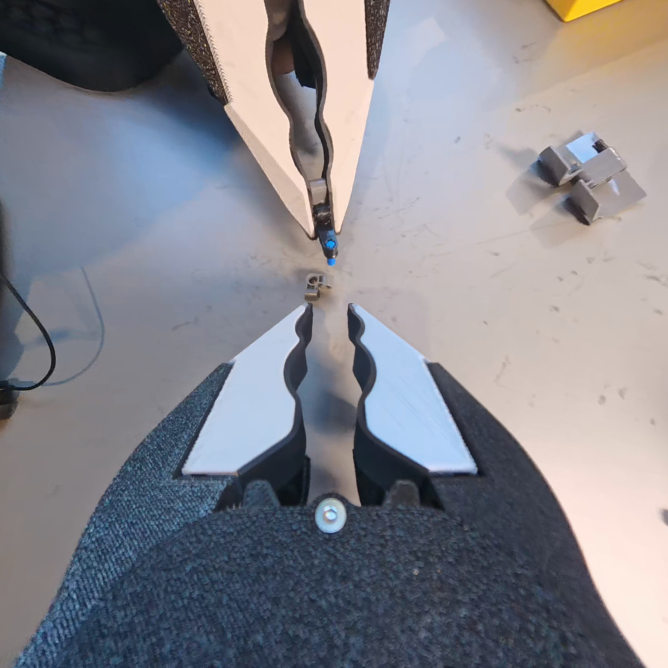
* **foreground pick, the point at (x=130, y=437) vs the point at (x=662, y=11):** the point at (x=130, y=437)
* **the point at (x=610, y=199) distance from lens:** 179 millimeters
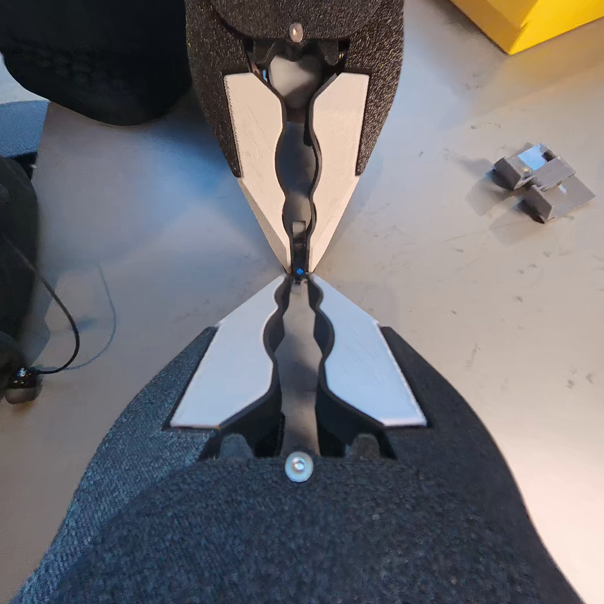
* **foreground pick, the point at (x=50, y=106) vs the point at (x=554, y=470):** the point at (x=554, y=470)
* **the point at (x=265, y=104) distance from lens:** 117 millimeters
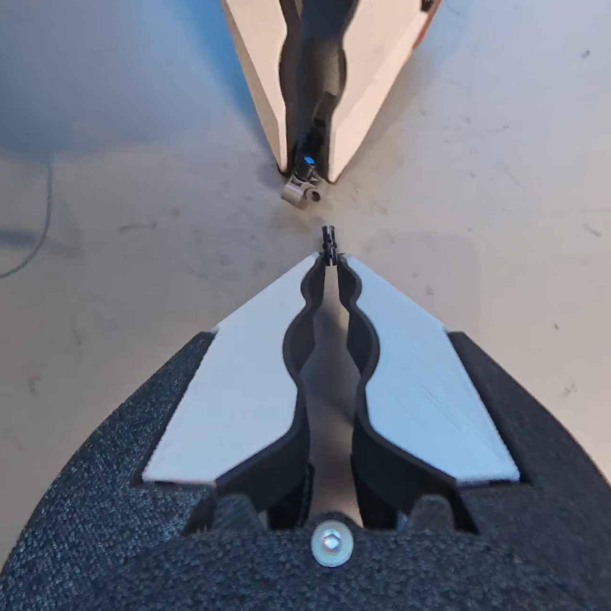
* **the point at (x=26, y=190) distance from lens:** 169 millimeters
